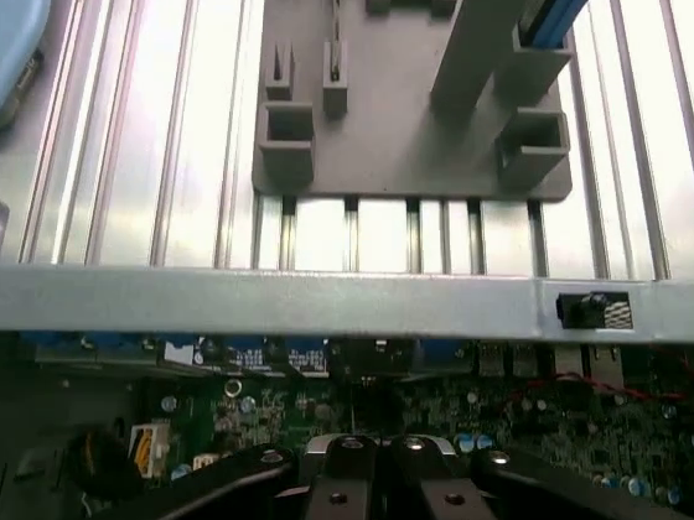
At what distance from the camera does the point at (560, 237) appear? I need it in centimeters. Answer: 31.3 cm
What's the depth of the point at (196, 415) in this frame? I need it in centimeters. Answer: 25.6 cm
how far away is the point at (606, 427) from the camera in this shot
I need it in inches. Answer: 10.2 in
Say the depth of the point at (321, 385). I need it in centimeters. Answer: 26.3 cm
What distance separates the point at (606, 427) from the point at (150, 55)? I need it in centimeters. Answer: 37.6 cm
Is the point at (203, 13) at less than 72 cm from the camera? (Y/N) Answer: Y
